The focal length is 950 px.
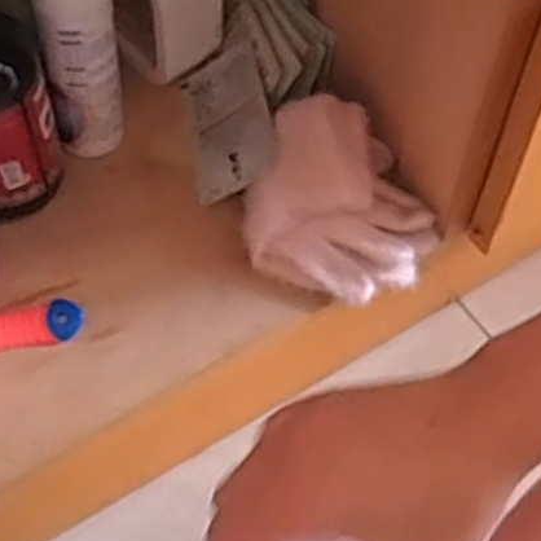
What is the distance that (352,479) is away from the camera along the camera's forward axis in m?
0.378

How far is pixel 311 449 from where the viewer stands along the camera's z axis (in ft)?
1.279

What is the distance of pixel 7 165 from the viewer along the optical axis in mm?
565

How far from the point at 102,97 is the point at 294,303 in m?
0.180

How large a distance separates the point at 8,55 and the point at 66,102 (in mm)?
81

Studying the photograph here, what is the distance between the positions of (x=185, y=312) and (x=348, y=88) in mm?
189

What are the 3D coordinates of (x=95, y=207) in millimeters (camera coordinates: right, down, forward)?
(-115, -41, 622)

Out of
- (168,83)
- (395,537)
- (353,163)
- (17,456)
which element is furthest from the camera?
(168,83)

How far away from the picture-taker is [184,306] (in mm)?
593

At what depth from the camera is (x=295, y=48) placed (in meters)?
0.636

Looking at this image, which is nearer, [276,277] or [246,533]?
[246,533]

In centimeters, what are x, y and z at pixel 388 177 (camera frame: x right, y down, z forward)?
(8.0, -6.2, 63.9)

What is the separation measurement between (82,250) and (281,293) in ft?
0.427

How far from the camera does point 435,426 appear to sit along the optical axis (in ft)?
1.247

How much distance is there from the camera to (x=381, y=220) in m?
0.605

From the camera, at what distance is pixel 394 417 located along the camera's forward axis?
0.386 metres

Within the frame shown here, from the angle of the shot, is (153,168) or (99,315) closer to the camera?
(99,315)

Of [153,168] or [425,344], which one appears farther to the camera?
[425,344]

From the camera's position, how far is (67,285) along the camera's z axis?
1.952 ft

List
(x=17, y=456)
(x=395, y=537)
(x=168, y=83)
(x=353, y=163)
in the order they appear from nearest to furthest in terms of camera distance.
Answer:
(x=395, y=537), (x=17, y=456), (x=353, y=163), (x=168, y=83)

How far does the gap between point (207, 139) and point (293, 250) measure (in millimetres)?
110

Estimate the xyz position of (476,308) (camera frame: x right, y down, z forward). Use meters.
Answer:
(0.159, 0.029, 0.736)

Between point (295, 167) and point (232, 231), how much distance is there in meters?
0.062
